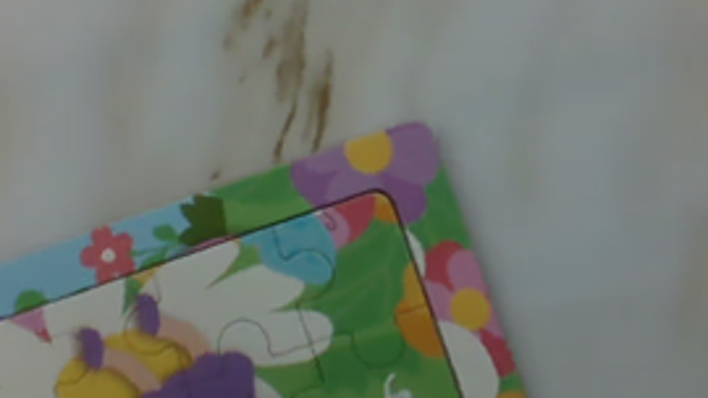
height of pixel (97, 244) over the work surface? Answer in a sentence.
It's 0 millimeters up.

